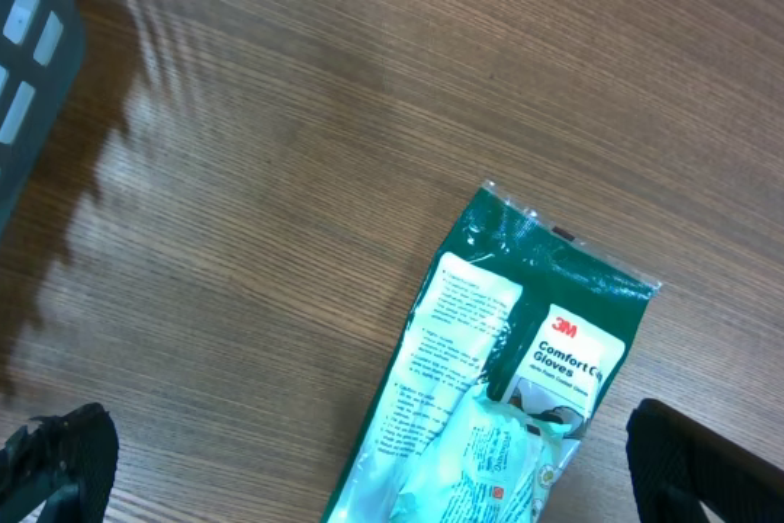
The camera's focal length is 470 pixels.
Q1. How far does the camera sit from the packet at x=524, y=317?
A1. 27.2 centimetres.

Q2. Which side would I find the packet at x=524, y=317 on relative to my fingers, left or right?
A2. Right.

